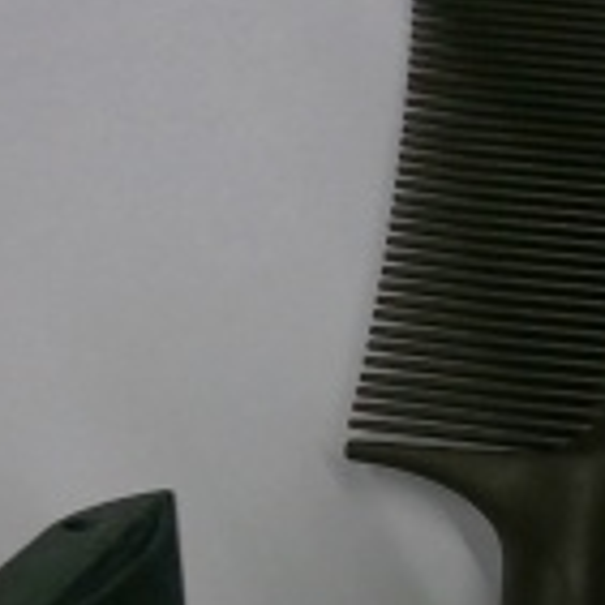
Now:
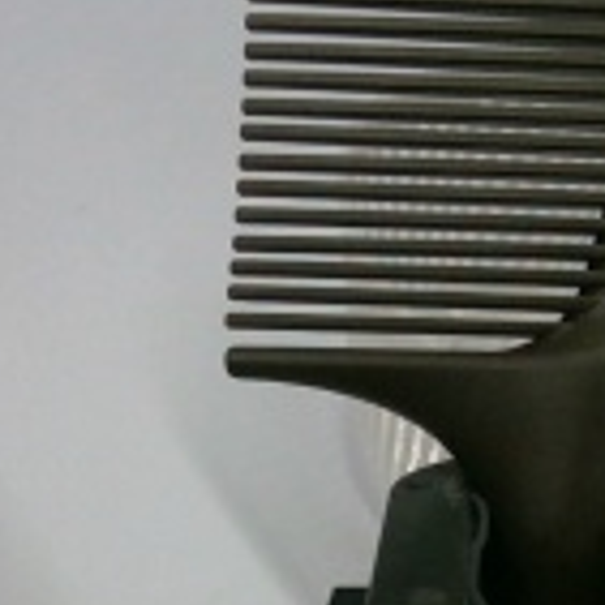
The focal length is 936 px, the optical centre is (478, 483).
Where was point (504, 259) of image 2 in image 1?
moved
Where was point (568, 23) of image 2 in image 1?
moved
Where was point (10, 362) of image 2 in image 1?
out of view
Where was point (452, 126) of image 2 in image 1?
moved
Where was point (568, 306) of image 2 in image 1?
moved
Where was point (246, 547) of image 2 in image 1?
out of view
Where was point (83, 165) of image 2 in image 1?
out of view
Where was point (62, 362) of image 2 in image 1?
out of view
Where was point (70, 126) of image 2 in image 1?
out of view
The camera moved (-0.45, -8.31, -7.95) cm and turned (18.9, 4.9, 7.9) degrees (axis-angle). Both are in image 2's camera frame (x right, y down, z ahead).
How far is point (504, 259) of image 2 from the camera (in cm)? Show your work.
Match in image 1: it moved, so can't triangulate
Depth ≈ 7.6 cm
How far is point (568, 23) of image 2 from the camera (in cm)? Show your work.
Match in image 1: it moved, so can't triangulate
Depth ≈ 7.4 cm
